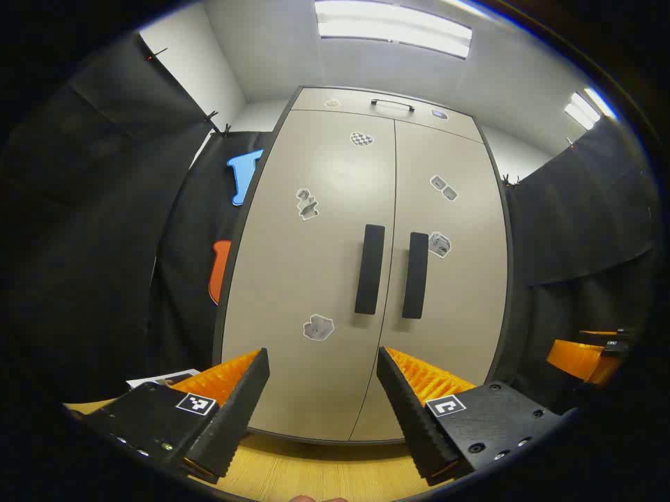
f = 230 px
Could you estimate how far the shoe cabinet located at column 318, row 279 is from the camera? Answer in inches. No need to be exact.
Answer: About 13 in
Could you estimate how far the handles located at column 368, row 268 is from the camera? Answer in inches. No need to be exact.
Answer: About 12 in
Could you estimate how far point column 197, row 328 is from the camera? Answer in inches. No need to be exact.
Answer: About 26 in
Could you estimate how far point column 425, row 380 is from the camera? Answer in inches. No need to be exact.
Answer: About 4 in
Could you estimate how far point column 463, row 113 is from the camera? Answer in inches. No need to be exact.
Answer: About 17 in
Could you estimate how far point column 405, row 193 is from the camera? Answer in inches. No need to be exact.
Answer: About 14 in
